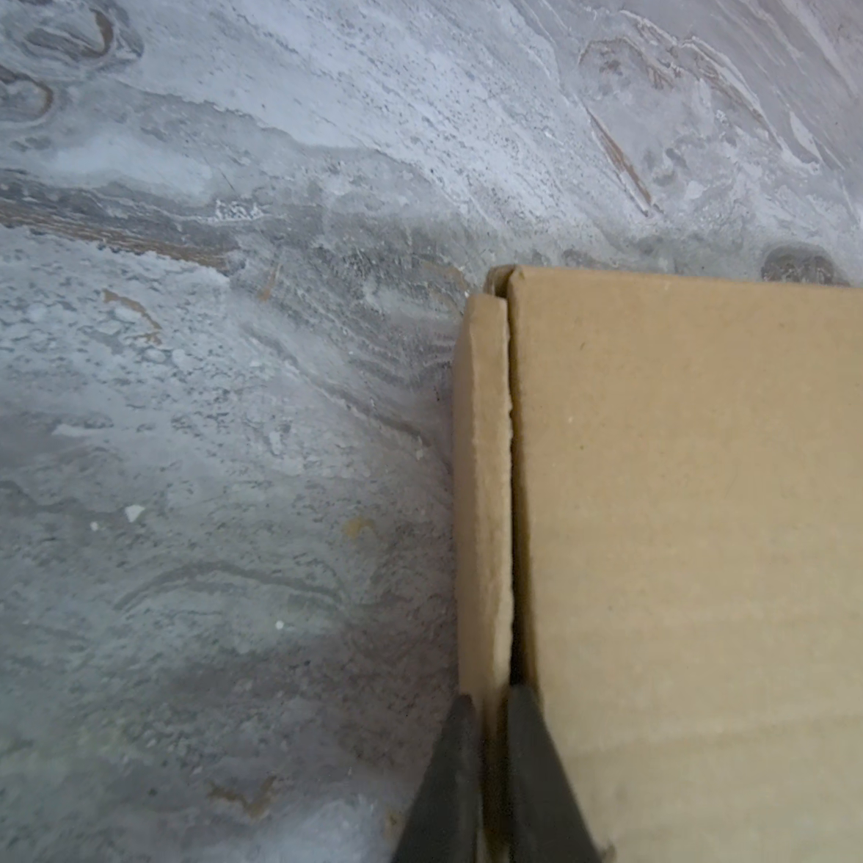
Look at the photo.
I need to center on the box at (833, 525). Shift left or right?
Right
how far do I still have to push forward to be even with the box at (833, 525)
Approximately 4.3 centimetres
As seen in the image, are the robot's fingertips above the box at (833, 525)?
No
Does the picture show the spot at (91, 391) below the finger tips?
No
